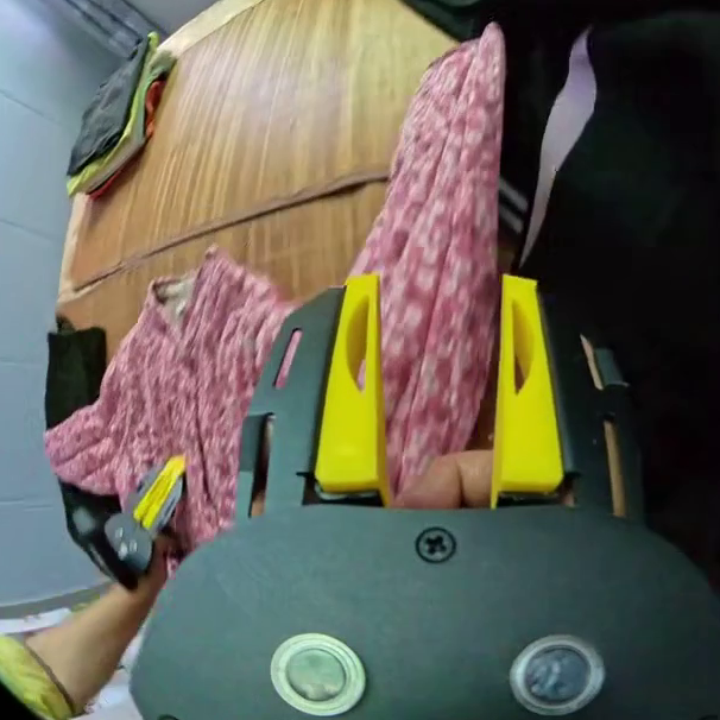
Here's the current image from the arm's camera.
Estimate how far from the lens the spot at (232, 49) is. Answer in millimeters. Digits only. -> 471
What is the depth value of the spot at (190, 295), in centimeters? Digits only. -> 39.9
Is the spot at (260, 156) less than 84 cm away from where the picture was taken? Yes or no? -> yes
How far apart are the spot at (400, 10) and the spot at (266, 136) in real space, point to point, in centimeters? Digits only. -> 27.5
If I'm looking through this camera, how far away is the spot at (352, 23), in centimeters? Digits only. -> 33.9
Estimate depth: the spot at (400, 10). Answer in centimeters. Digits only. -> 30.1
